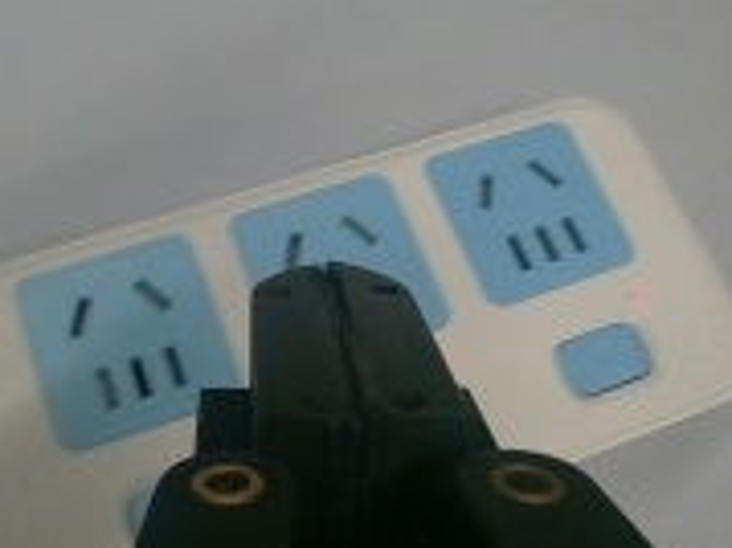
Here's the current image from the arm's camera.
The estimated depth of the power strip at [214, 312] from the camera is 16.3 cm.
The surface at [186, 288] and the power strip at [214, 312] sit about 0.7 cm from each other.
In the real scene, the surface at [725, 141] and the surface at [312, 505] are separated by 19.9 cm, point to point.
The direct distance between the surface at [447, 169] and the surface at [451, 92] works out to 5.0 cm.
